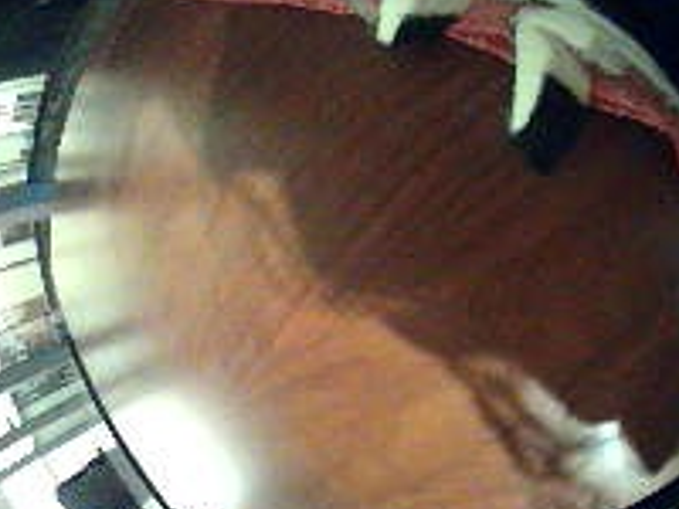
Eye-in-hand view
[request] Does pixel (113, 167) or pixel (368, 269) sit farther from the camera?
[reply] pixel (113, 167)
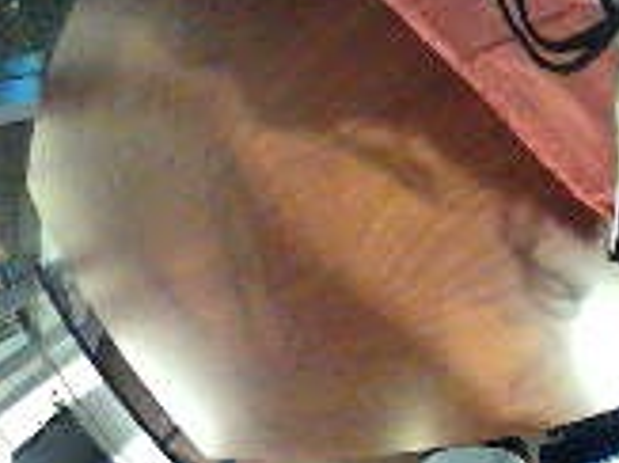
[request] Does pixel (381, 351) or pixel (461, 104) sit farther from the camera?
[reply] pixel (381, 351)
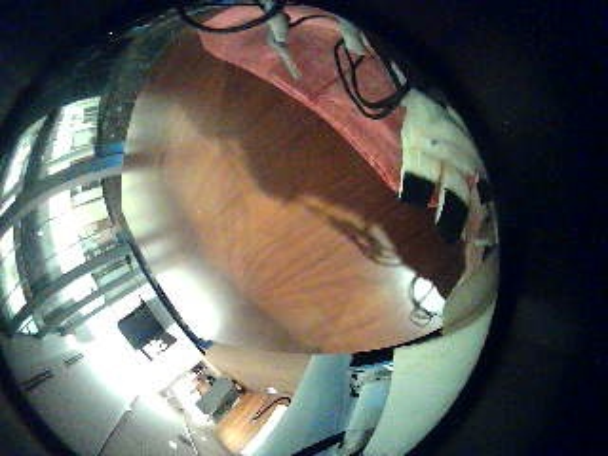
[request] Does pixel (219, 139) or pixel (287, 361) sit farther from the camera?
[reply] pixel (287, 361)
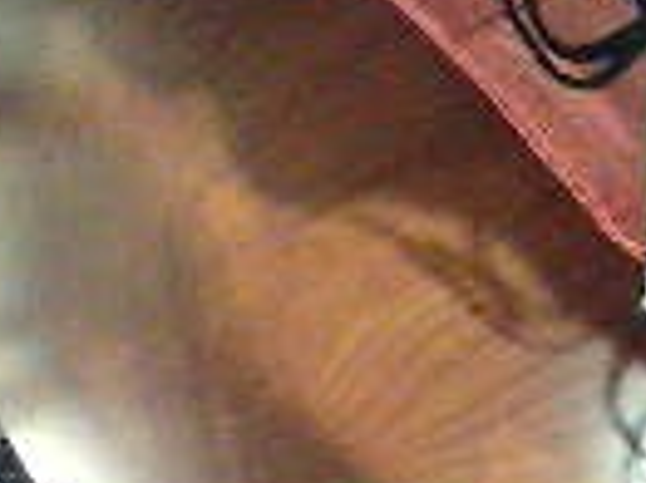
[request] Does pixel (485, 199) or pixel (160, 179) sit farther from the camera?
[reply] pixel (160, 179)
